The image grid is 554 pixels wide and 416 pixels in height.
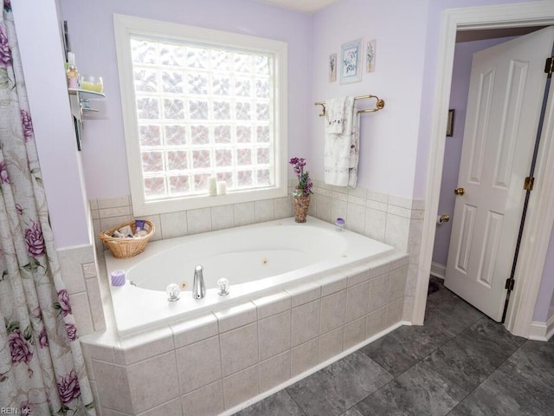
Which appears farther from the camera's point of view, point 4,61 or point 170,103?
point 170,103

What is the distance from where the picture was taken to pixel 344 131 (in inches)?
90.7

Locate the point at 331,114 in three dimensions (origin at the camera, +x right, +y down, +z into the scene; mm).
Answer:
(430, -739, 2379)

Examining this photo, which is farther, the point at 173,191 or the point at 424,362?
the point at 173,191

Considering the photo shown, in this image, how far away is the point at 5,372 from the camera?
116 cm

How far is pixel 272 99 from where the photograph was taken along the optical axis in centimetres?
264

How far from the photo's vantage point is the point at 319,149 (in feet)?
9.07

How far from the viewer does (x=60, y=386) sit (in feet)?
4.34

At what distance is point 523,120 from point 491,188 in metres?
0.50

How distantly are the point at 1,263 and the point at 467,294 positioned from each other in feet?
9.88

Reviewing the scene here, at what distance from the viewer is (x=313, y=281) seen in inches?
68.2

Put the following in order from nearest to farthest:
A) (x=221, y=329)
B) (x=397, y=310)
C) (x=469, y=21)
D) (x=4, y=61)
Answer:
(x=4, y=61) < (x=221, y=329) < (x=469, y=21) < (x=397, y=310)

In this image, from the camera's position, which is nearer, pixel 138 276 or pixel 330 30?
pixel 138 276

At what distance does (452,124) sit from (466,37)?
2.19 ft

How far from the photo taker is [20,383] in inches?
48.5

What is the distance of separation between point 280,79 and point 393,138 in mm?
1108

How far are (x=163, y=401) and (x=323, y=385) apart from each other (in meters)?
0.85

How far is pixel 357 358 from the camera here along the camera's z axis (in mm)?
1891

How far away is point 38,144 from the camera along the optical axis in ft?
3.76

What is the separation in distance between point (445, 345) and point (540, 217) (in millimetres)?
1016

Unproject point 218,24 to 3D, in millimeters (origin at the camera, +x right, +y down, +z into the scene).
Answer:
(-433, -1357, 2221)

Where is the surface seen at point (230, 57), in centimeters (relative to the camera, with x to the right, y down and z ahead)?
(-37, -120, 238)

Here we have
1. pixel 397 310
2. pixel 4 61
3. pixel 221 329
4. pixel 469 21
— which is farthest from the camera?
pixel 397 310
